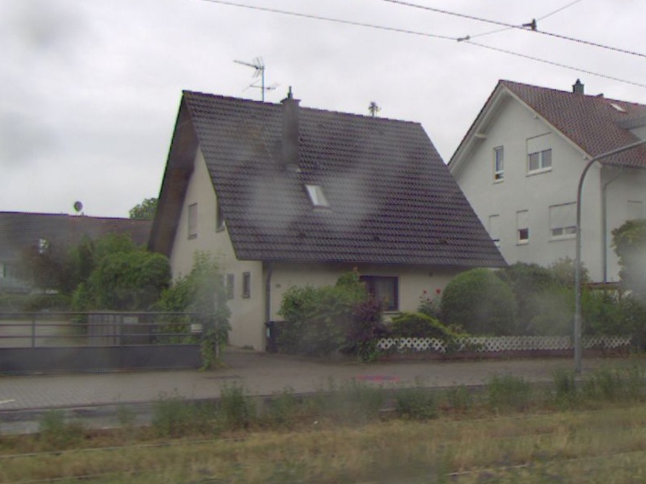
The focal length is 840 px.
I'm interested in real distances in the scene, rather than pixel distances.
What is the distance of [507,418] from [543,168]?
26038 mm

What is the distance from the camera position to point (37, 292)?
253 ft

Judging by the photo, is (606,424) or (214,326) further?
(214,326)

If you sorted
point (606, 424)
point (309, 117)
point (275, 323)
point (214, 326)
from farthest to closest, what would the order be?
1. point (309, 117)
2. point (275, 323)
3. point (214, 326)
4. point (606, 424)

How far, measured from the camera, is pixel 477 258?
96.0 feet

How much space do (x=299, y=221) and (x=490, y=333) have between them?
742 cm

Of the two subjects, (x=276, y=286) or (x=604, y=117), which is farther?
(x=604, y=117)

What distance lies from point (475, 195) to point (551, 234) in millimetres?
6074

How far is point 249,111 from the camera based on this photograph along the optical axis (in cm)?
3180

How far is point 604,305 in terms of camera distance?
85.2 ft

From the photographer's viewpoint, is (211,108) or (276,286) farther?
(211,108)

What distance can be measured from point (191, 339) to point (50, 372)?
3528 mm

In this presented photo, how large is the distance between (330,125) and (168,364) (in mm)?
15183

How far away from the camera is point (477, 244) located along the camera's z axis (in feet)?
98.1

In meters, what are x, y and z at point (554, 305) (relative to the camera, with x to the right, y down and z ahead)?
(7.41, 1.96, 26.11)

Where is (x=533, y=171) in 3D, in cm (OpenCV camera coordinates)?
(916, -294, 3588)

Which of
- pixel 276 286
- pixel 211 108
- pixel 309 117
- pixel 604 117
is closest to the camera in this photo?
pixel 276 286

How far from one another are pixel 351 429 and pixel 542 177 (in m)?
27.3

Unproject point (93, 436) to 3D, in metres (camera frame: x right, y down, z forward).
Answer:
(-2.61, 2.16, 9.84)

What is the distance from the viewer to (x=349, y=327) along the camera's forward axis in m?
22.3

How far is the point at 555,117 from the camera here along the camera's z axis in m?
34.3

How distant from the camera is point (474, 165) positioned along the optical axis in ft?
131

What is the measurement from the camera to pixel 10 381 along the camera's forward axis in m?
17.4
